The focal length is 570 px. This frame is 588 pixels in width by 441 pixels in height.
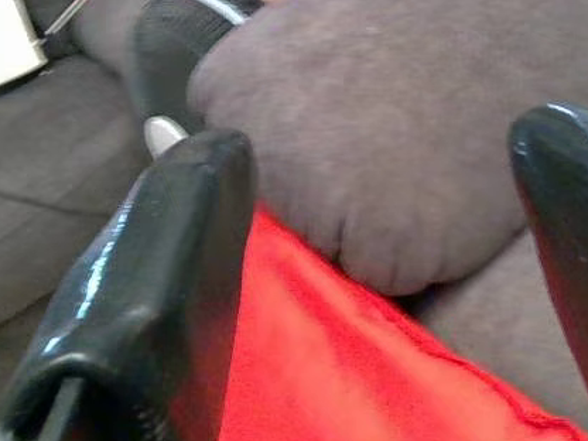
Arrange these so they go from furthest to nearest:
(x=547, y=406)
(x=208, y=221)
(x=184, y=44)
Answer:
(x=184, y=44)
(x=547, y=406)
(x=208, y=221)

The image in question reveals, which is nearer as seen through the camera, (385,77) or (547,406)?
(547,406)

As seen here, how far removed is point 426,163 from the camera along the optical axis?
1.109 ft

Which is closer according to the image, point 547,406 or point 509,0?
point 547,406

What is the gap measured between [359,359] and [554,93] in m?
0.212

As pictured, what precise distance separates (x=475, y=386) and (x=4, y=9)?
110.7 centimetres

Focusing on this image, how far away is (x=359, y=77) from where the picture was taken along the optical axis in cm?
35.6

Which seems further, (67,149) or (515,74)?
(67,149)

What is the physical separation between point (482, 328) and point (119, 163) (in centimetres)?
67.7

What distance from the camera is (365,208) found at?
0.339 meters

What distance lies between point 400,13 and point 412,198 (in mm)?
136

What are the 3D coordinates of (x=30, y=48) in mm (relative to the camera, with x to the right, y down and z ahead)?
(-484, -318, 1074)

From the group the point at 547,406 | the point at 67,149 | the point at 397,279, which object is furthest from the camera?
the point at 67,149

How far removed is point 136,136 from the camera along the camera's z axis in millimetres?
884

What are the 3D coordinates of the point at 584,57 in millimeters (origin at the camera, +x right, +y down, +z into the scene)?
(198, -111, 368)

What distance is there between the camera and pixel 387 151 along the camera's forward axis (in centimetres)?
33.9

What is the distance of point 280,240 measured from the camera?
396mm

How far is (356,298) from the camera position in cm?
34.2

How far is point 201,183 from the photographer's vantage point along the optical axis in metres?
0.073

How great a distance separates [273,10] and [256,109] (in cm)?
10.1

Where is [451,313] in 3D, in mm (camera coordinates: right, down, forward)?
(99, 58, 357)

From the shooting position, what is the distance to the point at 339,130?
0.347 meters

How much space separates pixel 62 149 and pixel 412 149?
670mm
